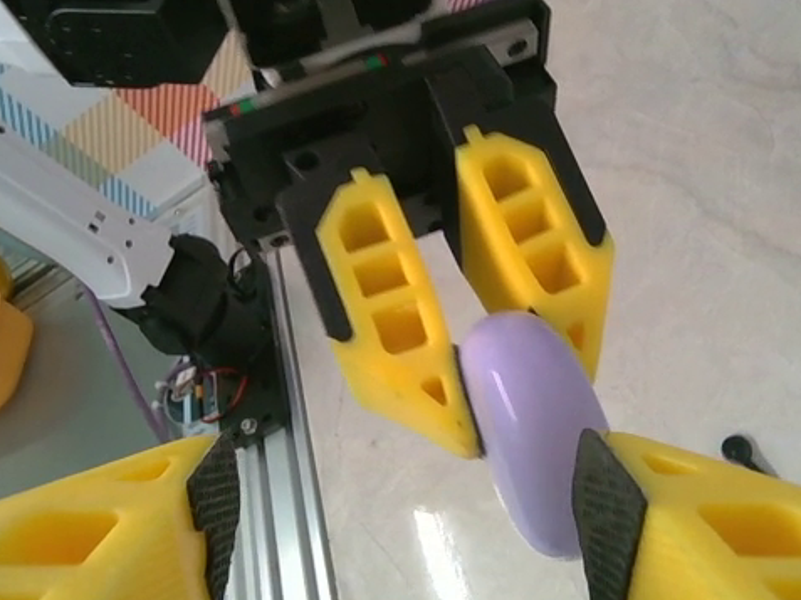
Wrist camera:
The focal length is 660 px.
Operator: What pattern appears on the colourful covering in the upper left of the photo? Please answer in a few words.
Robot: Striped, multicoloured diamonds
Operator: Does the extended centerline of the gripper come within 1 centimeter of the point located at (536, 429)? Answer yes or no.
Robot: no
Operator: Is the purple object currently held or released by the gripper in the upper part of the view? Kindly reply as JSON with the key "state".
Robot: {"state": "held"}
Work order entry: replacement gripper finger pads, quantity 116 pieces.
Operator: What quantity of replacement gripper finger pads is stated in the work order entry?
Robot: The work order entry states a quantity of 116 pieces.
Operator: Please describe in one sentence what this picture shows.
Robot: A robot gripper with yellow fingers holds a smooth purple, elongated object above a pale surface, while another pair of yellow gripper fingers appears at the lower edge of the view.
Operator: How deep is the point located at (536, 429) relative to the fingertips, in the gripper's pointing direction?
Robot: ~2.1 centimeters
